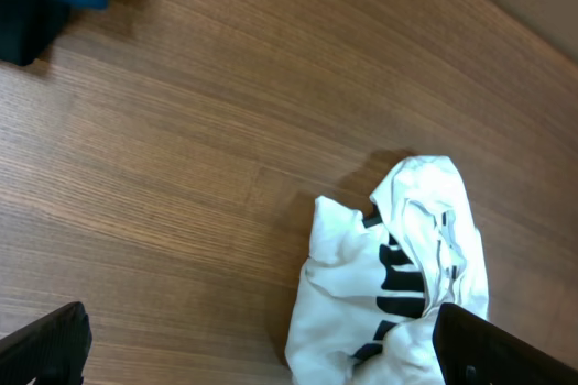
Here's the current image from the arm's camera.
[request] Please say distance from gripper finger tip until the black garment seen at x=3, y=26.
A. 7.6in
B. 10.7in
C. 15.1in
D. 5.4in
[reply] B.
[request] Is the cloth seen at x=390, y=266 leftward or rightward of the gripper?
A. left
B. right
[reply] B.
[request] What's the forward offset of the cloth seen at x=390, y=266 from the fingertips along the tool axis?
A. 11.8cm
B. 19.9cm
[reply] B.
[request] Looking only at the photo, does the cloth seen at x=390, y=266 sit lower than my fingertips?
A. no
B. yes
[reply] A.
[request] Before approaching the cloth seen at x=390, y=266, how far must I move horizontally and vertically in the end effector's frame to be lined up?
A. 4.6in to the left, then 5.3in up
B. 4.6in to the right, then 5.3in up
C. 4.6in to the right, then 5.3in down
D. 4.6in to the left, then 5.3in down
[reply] C.
